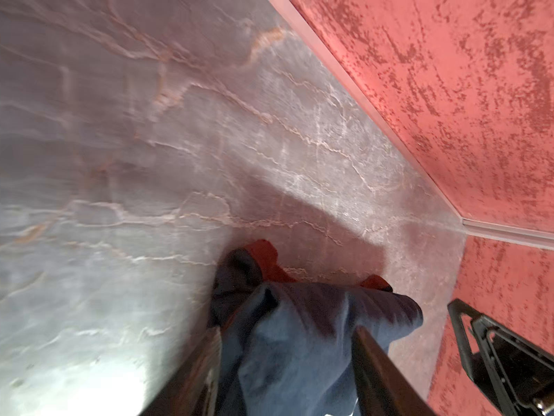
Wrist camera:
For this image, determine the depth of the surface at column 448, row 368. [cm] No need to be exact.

60

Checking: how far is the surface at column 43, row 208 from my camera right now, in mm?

104

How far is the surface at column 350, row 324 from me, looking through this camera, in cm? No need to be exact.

18

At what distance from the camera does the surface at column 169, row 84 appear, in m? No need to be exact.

0.13

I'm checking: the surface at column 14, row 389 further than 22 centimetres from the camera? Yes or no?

No

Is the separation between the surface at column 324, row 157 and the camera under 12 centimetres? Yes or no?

No

